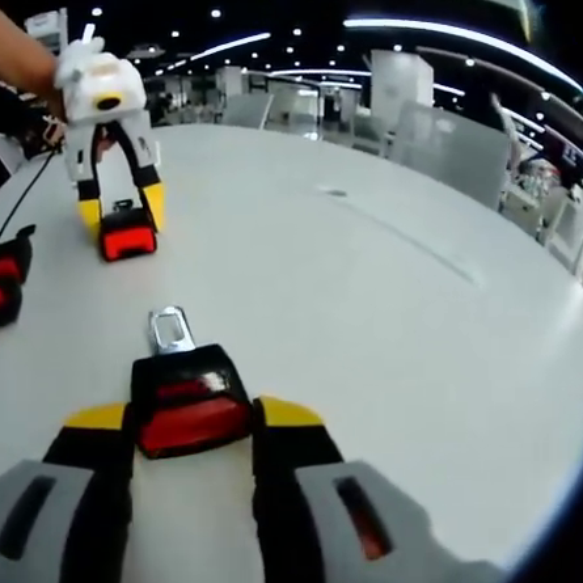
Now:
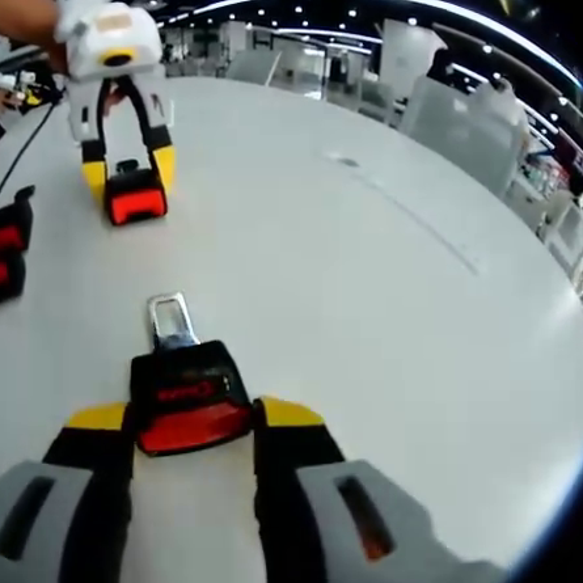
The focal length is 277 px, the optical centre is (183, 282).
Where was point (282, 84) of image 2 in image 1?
[279, 127]
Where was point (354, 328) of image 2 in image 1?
[346, 344]
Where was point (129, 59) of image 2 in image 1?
[118, 103]
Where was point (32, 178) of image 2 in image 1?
[33, 218]
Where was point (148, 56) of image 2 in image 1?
[135, 101]
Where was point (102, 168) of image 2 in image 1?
[97, 206]
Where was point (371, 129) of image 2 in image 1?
[362, 161]
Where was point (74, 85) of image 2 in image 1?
[70, 129]
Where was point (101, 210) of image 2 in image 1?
[96, 247]
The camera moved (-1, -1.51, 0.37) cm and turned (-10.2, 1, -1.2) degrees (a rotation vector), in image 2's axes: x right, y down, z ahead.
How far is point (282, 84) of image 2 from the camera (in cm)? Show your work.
In image 1: (279, 127)
Lens distortion: too large to triangulate
Depth by eye ≈ 415.8 cm
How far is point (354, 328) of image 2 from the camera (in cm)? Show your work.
In image 1: (346, 344)
Lens distortion: too large to triangulate
Depth by eye ≈ 14.9 cm
